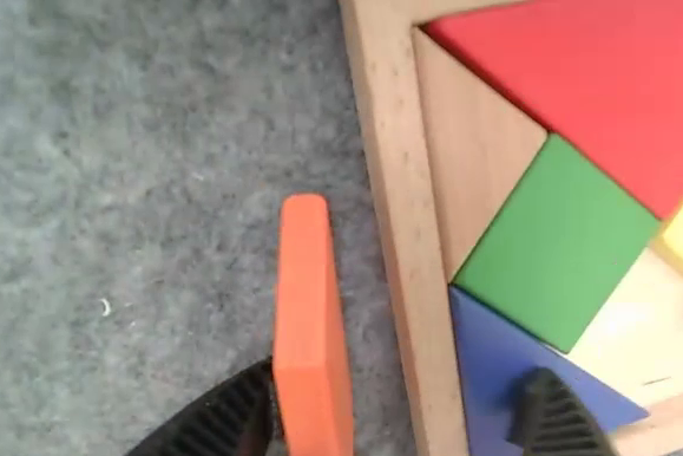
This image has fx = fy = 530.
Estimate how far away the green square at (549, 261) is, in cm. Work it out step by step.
Real span ≈ 3.7 cm
Endpoints: (511, 320), (606, 176)
Span in pixels = sqrt((606 - 511)^2 + (320 - 176)^2) = 173 px
Distance = focal length * real span / span in pixels = 530 * 3.7 / 173 = 11.3 cm
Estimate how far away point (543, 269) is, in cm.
11.9
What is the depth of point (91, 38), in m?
0.091
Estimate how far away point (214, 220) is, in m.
0.106
